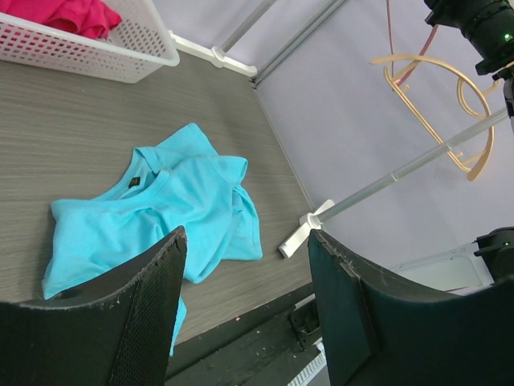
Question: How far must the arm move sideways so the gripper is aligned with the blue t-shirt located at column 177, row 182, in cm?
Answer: 12.5 to the left

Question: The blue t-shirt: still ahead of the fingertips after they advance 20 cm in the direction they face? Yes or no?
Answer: yes

